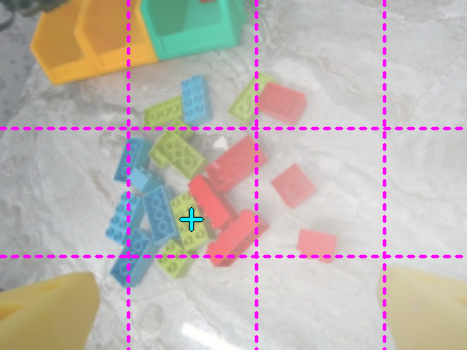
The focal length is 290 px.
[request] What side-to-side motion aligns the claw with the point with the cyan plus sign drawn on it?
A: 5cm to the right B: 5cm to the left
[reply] B: 5cm to the left
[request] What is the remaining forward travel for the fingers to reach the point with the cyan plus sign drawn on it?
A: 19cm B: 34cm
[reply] A: 19cm
